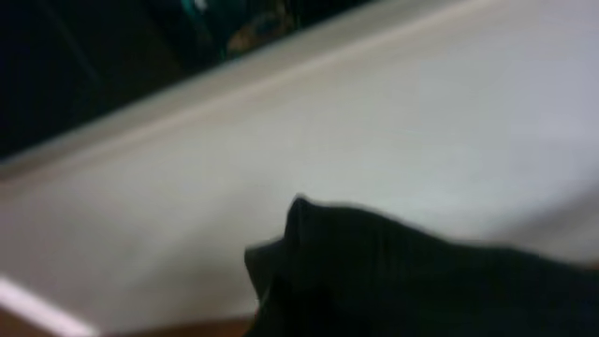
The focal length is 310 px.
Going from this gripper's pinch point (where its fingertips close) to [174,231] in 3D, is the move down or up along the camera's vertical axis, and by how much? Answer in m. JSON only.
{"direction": "down", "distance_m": 0.051}

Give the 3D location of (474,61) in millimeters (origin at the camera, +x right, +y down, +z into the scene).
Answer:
(143, -89, 248)

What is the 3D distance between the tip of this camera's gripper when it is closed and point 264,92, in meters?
0.213

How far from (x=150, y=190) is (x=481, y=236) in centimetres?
41.5

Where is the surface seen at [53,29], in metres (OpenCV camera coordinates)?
(-0.502, -0.285, 0.612)

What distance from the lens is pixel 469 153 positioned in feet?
0.997

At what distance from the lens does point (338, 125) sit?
295 mm

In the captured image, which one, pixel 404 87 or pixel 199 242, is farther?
pixel 199 242

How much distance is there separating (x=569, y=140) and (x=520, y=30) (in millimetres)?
133

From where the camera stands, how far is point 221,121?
0.984 ft

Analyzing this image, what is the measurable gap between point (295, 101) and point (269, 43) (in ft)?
0.202

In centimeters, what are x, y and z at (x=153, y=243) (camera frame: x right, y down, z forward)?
(-21.0, 10.7, 43.4)

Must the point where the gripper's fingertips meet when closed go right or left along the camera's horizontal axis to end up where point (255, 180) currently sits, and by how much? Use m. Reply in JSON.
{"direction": "left", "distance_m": 0.049}

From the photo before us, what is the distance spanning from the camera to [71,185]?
1.221 ft

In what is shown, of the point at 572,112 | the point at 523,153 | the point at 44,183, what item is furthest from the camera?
the point at 44,183

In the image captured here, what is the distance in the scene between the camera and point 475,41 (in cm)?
23.8

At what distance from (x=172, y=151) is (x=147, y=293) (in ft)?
1.083

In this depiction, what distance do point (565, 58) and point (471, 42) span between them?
0.079 metres

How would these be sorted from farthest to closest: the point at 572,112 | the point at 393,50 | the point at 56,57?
1. the point at 56,57
2. the point at 572,112
3. the point at 393,50

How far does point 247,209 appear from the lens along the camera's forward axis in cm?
37.6

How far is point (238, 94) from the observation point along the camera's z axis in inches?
11.09

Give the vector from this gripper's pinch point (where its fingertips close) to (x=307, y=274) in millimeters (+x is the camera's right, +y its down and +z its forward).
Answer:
(3, -5, -13)

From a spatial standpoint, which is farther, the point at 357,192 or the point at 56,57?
the point at 56,57

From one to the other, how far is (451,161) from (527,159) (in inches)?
2.95

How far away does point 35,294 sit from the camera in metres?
0.544

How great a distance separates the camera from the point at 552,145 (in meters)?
0.293

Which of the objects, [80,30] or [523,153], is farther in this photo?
[80,30]
